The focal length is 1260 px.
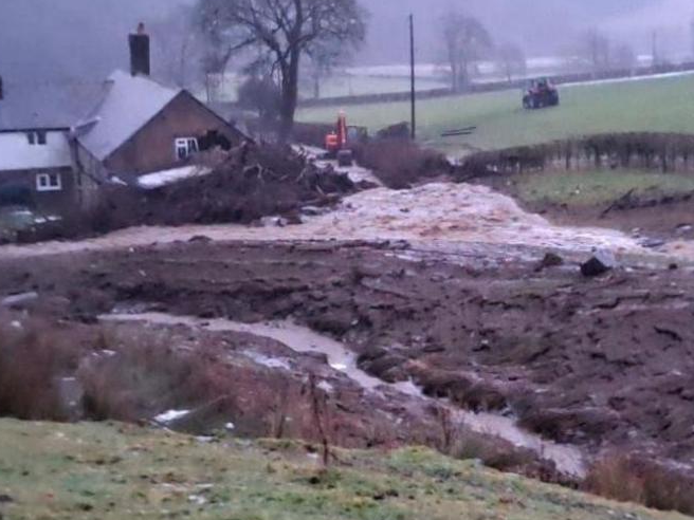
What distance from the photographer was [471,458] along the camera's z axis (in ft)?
44.2

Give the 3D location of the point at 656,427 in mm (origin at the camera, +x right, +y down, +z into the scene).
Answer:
(4705, 2553, 18942)

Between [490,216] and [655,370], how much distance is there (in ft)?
82.8

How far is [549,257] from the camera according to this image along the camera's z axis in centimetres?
3199

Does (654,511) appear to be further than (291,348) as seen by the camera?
No

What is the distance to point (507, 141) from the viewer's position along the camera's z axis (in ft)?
206

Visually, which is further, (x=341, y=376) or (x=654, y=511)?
(x=341, y=376)

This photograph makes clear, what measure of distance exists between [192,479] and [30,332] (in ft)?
29.5

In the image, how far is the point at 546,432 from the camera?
1957 cm

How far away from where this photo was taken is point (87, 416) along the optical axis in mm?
13084

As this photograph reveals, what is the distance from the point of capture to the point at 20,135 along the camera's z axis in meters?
59.8

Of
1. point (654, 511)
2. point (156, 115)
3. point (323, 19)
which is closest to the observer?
point (654, 511)

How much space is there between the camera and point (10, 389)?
13.0 metres

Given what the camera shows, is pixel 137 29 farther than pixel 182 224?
Yes

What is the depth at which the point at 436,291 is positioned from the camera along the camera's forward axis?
30.4m

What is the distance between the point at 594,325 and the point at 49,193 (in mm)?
39758

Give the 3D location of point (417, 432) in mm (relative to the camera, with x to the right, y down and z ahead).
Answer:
(874, 2134, 15588)

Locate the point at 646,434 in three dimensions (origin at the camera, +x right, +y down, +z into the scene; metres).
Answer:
(4.52, 2.64, 18.77)

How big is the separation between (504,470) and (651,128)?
4264 centimetres

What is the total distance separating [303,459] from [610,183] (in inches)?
1535

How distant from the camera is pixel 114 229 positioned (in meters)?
51.6

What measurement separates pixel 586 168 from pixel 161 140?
20.8 m

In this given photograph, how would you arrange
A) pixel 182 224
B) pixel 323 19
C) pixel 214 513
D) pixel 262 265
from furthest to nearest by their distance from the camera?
1. pixel 323 19
2. pixel 182 224
3. pixel 262 265
4. pixel 214 513
